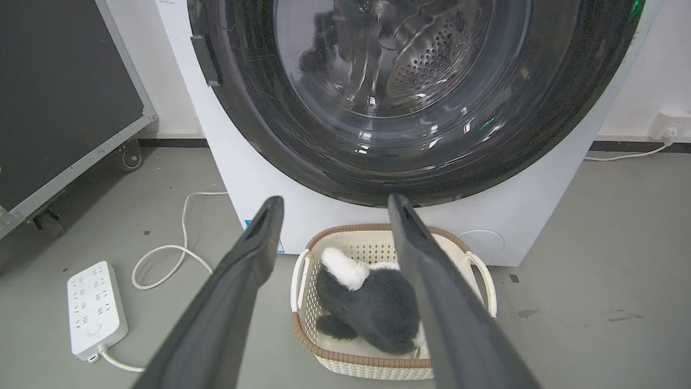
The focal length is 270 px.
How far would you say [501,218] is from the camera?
473mm

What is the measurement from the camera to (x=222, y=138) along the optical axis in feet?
1.431

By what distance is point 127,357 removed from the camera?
1.613 feet

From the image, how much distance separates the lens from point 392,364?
33.7 cm

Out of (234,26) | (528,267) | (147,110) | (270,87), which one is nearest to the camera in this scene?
(234,26)

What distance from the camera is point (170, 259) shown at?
2.207ft

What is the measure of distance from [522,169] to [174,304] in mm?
712

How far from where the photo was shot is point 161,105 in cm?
103.0

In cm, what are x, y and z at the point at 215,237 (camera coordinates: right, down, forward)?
(-35.1, 13.5, 71.9)

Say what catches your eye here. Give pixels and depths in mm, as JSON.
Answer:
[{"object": "black wheeled case", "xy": [54, 81], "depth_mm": 694}, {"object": "washing machine door", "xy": [270, 135], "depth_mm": 384}]

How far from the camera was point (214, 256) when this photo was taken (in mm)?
667

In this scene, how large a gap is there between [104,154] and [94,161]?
0.045 metres

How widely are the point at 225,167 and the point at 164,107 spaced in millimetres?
808

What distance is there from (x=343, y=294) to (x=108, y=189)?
39.96 inches

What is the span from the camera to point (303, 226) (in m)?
0.549

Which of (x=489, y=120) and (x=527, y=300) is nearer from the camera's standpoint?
(x=489, y=120)

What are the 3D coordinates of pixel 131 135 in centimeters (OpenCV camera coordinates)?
(-78.6, -19.7, 95.9)

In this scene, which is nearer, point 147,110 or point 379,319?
point 379,319
